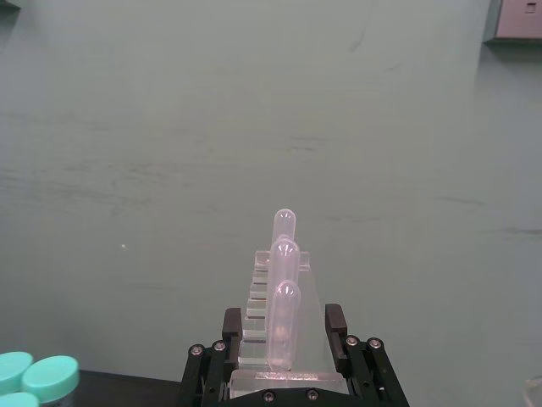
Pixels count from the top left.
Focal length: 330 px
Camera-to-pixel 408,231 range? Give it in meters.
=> Approximately 0.611 meters.
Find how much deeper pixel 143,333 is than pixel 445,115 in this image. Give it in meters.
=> Approximately 0.143 meters.
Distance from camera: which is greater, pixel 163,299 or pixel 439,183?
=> Pixel 163,299.
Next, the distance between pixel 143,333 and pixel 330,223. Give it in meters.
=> Approximately 0.464 meters.
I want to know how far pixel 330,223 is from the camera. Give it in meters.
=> Approximately 0.621 meters.
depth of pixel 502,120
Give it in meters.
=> Approximately 0.566 meters.
